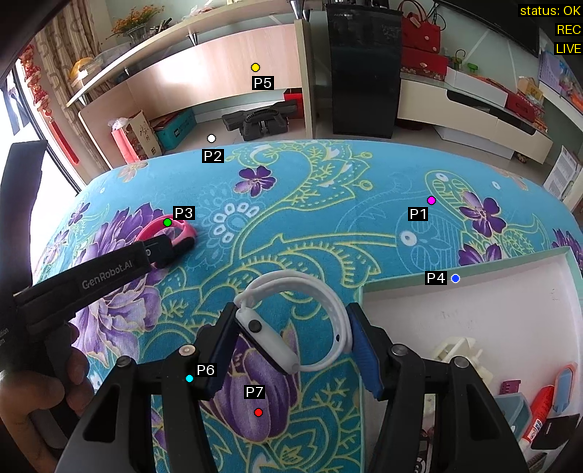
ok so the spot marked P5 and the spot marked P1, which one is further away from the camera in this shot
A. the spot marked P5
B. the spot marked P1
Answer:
A.
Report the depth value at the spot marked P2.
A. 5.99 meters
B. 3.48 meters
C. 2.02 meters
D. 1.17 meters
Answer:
D.
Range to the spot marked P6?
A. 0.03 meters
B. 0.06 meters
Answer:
B.
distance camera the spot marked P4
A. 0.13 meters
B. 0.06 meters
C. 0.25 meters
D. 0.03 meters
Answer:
A.
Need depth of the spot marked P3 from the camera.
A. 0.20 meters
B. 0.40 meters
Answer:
A.
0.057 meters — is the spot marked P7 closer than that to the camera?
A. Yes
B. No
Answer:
B.
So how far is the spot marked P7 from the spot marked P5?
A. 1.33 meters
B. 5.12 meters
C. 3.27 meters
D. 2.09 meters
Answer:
A.
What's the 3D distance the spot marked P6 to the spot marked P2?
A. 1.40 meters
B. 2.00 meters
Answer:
A.
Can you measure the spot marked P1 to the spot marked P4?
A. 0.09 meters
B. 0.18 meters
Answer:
A.
